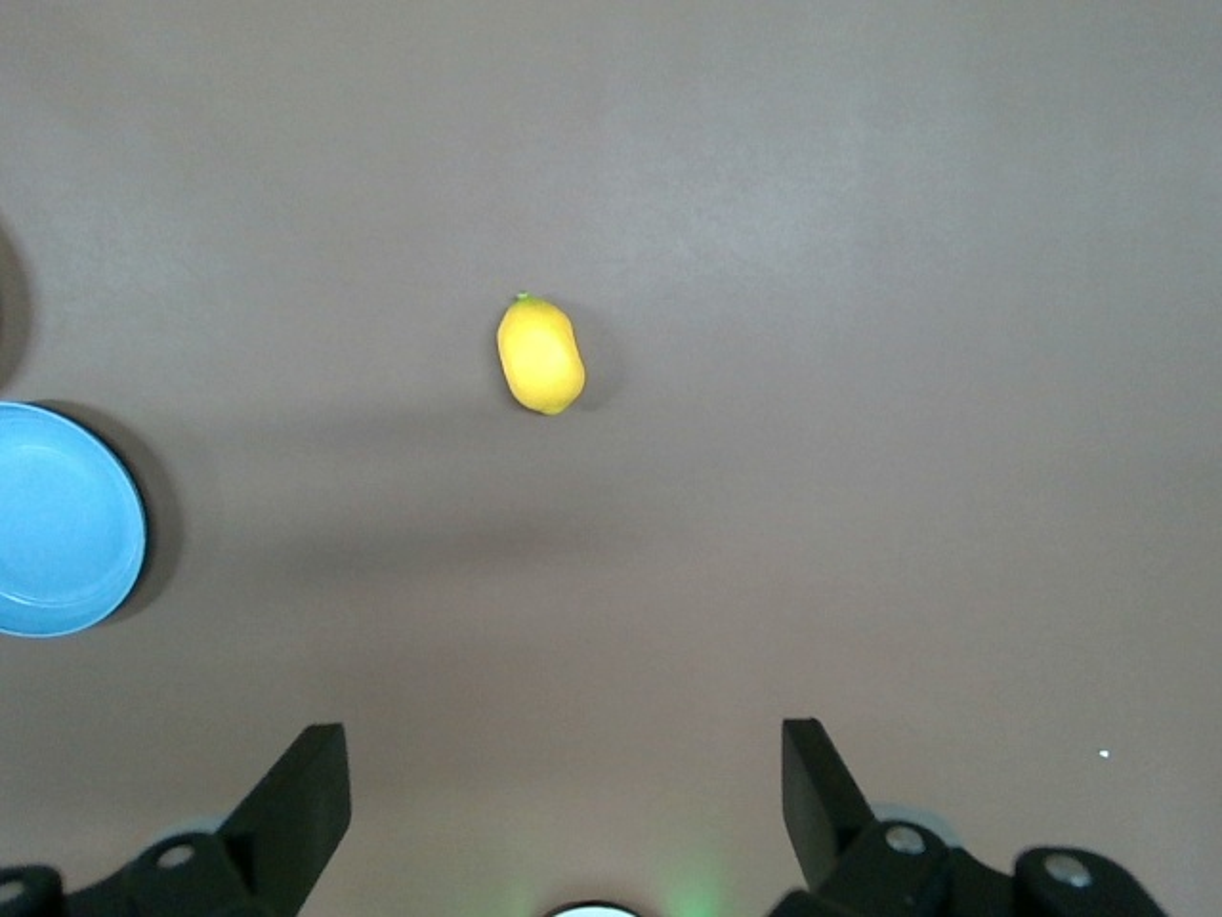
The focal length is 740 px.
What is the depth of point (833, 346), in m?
0.581
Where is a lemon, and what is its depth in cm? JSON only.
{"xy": [541, 358], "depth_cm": 52.6}
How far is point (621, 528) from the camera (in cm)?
61.4
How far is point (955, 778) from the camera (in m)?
0.665
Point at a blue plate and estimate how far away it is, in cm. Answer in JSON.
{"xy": [73, 535], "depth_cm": 61.2}
